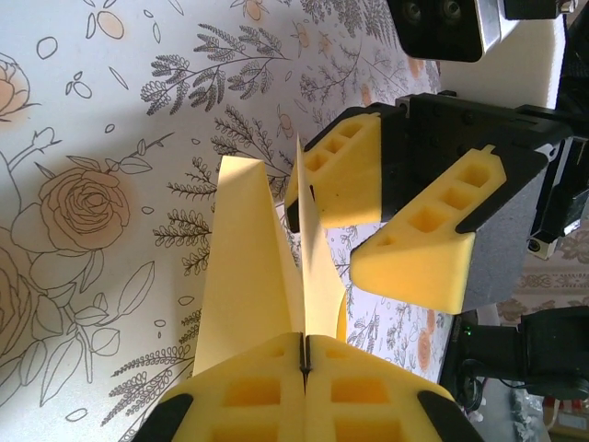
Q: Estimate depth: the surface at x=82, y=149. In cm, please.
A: I'd estimate 11.2 centimetres.
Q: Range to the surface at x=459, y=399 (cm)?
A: About 42.3 centimetres from the camera.
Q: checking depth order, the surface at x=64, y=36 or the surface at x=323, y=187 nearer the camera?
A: The surface at x=64, y=36 is nearer the lens.
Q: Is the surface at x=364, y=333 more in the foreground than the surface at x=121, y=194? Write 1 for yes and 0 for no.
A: 0
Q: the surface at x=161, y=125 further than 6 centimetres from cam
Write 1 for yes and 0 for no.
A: 1
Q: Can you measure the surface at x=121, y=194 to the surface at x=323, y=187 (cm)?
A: The distance is about 8.2 centimetres.
